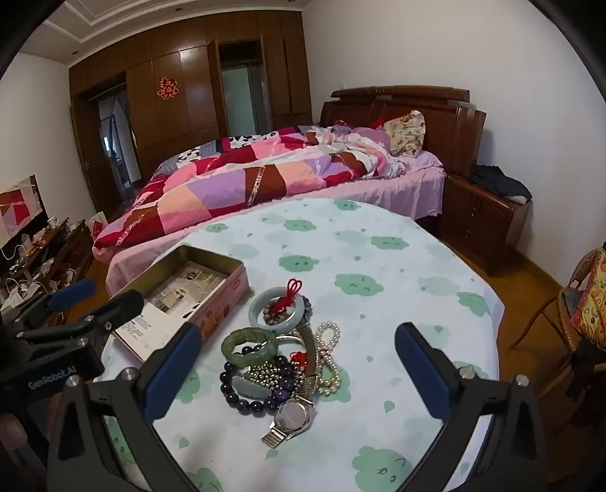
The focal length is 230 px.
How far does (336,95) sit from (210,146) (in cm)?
158.8

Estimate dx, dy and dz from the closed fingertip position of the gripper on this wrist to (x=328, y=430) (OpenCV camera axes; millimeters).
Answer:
(28, 121, 40)

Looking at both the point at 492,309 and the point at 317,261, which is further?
the point at 317,261

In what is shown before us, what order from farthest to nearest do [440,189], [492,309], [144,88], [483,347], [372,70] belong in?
[144,88] > [372,70] > [440,189] > [492,309] > [483,347]

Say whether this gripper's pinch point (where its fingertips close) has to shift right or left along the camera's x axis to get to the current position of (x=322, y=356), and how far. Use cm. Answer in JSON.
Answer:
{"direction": "right", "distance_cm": 2.7}

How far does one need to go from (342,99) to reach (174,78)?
2.25 m

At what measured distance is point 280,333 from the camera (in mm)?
263

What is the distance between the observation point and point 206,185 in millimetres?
914

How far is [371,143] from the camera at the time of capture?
4.096 ft

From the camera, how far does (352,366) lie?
22.5cm

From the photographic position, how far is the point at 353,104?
200.2cm

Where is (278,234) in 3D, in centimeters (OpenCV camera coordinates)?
(-3.4, -4.9, 46.1)

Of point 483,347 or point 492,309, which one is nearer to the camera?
point 483,347

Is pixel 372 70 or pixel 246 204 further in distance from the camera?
pixel 372 70

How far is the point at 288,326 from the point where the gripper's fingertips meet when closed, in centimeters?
13.9

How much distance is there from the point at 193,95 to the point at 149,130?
29.88 inches

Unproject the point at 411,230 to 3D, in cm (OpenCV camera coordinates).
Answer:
(22.6, -5.5, 41.5)

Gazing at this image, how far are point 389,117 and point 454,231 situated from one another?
3.526 feet

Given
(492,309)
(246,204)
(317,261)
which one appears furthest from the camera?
(246,204)

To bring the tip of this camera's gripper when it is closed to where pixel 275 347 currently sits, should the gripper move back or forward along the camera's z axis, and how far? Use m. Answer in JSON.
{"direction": "forward", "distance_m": 0.098}

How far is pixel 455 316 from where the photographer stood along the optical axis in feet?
0.79

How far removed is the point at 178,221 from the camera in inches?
33.36

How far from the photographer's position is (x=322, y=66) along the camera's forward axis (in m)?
2.38

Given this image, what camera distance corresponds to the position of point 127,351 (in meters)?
0.24

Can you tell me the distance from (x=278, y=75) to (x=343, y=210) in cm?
327.6

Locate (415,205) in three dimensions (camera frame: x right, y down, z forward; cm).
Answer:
(69.4, -30.7, 119.7)

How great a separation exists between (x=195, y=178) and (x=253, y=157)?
1.143 feet
